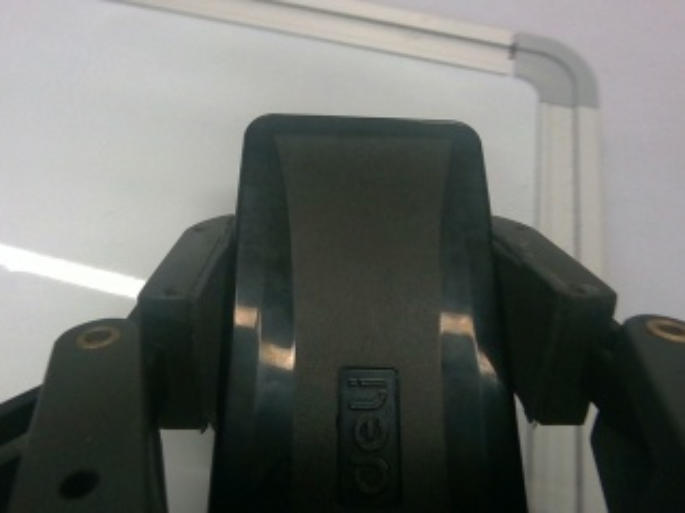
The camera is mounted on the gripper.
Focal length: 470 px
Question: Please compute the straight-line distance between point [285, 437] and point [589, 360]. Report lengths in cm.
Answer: 4.8 cm.

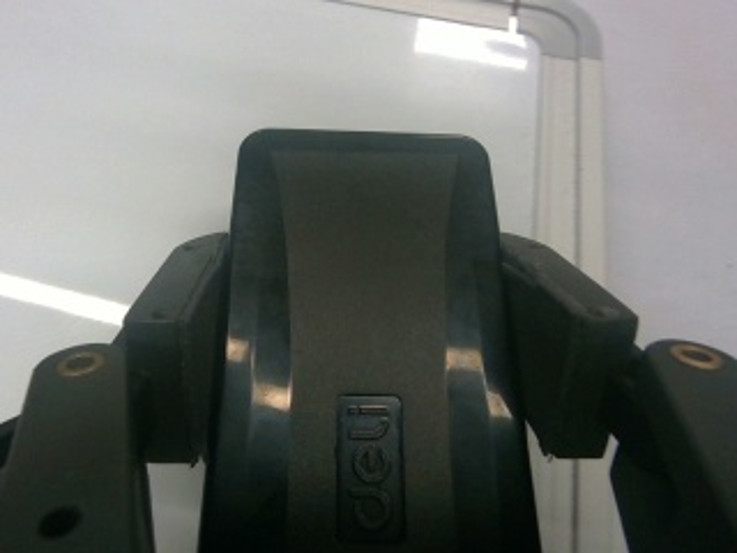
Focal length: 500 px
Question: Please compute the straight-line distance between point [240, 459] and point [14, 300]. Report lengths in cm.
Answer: 8.0 cm.

